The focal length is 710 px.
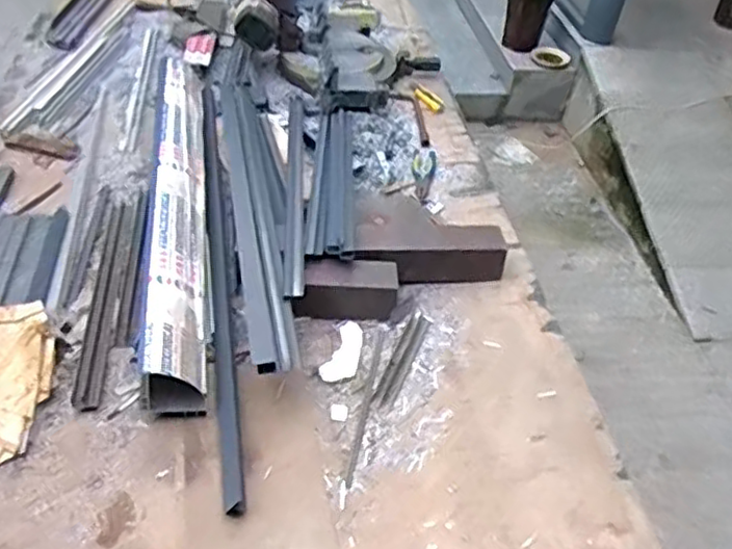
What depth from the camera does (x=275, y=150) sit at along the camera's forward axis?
1.71m

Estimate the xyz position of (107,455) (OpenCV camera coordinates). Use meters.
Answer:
(-0.384, 0.270, 1.060)

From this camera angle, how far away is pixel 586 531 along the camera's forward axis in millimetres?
1023

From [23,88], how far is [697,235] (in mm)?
2333

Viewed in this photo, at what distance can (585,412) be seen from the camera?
119.7 centimetres

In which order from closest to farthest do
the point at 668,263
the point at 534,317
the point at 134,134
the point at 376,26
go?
the point at 534,317, the point at 134,134, the point at 376,26, the point at 668,263

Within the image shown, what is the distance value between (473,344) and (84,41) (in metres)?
1.44

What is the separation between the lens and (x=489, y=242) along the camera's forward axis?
142.9 cm

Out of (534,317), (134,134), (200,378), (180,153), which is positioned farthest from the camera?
(134,134)

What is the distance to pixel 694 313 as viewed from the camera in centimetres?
251.4

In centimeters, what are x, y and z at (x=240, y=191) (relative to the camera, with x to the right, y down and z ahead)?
(-26.5, -17.5, 151.0)

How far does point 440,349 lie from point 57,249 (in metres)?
0.76

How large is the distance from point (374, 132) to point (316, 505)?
1.08 meters

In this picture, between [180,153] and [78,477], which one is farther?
[180,153]

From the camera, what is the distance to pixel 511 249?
147.7cm

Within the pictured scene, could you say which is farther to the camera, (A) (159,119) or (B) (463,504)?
(A) (159,119)

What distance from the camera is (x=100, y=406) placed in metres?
1.13

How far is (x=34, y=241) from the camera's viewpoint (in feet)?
4.57

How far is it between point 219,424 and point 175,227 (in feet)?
1.32

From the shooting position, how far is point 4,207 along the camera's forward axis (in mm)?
1440

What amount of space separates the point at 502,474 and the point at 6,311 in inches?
34.25

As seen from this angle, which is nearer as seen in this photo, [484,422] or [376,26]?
[484,422]

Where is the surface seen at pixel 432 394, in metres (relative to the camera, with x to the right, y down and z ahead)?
(0.114, 0.206, 1.226)
